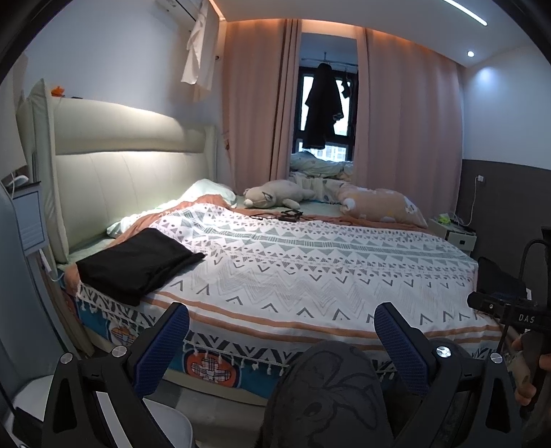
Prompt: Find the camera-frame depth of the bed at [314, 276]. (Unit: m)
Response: Close to 0.631 m.

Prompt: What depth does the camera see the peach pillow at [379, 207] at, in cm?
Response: The camera is 139.8 cm from the peach pillow at [379, 207].

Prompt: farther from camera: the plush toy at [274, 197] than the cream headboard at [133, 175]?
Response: yep

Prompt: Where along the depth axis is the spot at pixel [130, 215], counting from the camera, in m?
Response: Around 0.930 m.

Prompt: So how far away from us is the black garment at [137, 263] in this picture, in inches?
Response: About 19.6 in from the camera.

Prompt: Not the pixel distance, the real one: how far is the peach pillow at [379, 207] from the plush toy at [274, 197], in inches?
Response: My estimate is 29.4 in.

